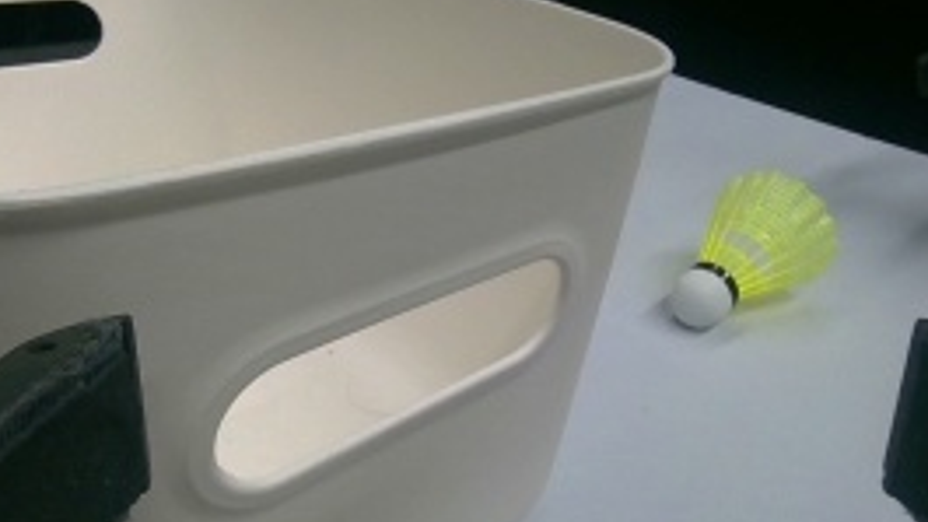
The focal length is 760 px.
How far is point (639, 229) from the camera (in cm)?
44.9
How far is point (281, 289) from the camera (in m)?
0.113
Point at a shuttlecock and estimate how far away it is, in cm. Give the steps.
Location: (772, 246)
Endpoints: (691, 267), (824, 205)
Apparent size = √((824 - 691)² + (267 - 205)²) = 147 px
Real size ≈ 7.0 cm
Depth = focal length · real size / apparent size = 760 · 7.0 / 147 = 36.2 cm
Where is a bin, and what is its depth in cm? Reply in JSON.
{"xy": [173, 113], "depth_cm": 34.6}
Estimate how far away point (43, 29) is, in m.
1.625
